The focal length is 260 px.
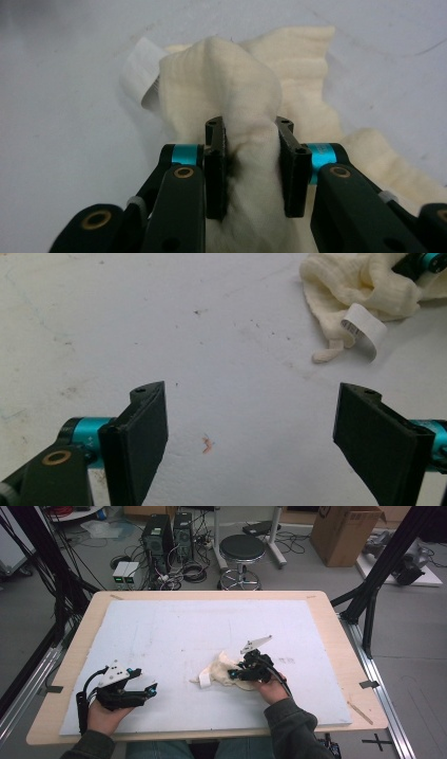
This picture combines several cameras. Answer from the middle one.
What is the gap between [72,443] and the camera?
7.7 centimetres

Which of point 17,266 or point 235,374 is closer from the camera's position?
point 235,374

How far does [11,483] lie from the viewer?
6.2cm

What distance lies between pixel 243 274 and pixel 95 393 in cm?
20.9

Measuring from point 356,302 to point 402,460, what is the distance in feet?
0.685

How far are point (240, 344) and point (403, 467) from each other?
0.170m

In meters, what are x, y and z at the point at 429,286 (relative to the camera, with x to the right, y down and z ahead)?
(0.197, -0.089, 0.250)

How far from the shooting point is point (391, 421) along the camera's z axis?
0.074m

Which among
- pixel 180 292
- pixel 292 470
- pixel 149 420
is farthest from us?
pixel 180 292

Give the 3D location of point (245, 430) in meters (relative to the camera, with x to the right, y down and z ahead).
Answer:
(0.015, 0.033, 0.172)

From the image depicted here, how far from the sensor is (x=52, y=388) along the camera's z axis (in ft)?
0.631

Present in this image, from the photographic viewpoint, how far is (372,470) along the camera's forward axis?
8.0 centimetres

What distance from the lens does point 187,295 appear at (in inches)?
10.81

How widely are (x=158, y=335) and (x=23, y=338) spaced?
115 millimetres

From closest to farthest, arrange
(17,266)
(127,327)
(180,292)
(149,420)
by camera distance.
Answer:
(149,420), (127,327), (180,292), (17,266)

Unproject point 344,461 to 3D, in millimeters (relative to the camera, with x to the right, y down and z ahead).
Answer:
(74, 50, 158)

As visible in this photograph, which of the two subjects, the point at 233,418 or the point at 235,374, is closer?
the point at 233,418

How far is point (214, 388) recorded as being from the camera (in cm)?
19.4

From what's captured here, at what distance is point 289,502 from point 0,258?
411 millimetres

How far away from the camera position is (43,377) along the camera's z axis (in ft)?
0.653

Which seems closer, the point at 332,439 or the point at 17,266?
the point at 332,439

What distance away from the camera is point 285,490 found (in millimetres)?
147

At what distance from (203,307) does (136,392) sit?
18.2cm
